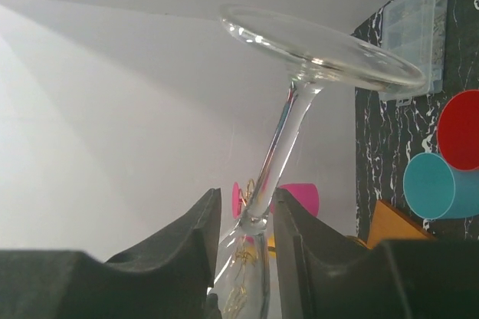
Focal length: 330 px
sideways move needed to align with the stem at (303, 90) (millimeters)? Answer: Close to 22 mm to the right.
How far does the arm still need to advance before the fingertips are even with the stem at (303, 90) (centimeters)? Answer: 2 cm along the approach axis.
